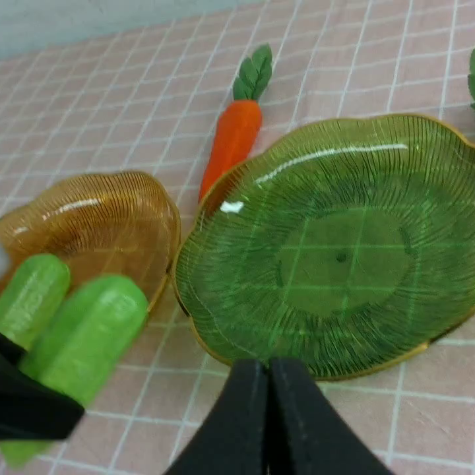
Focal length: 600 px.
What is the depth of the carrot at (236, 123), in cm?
49.8
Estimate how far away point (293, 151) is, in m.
0.434
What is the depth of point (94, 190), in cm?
48.4
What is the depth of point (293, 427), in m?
0.088
